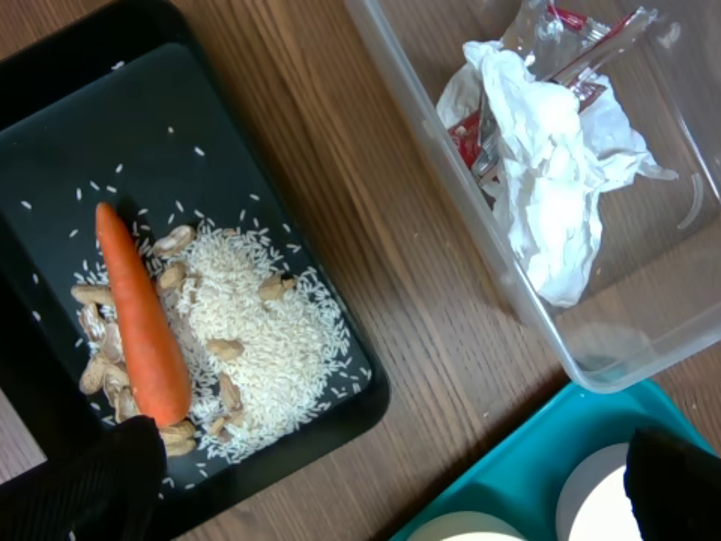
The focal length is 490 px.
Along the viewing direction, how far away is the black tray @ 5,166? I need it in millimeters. 290 mm.
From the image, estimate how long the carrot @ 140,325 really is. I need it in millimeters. 134 mm.
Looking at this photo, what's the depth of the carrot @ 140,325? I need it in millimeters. 279 mm.
